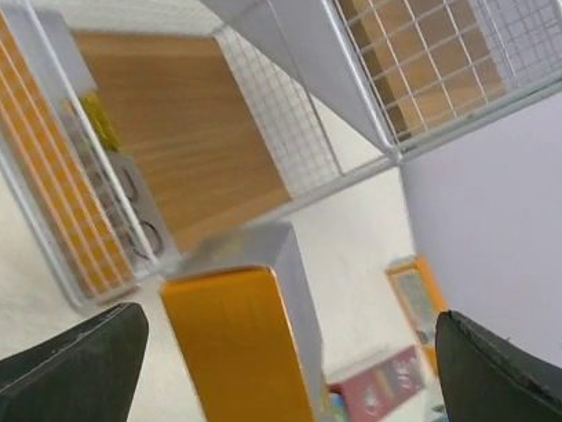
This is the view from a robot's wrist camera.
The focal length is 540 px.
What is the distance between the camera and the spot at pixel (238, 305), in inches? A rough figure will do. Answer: 6 in.
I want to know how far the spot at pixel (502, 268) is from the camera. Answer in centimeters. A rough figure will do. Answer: 84 cm.
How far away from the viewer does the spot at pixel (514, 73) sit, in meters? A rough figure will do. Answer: 0.21 m.
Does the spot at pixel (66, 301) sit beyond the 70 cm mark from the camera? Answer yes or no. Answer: No.
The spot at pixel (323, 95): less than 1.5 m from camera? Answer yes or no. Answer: Yes.
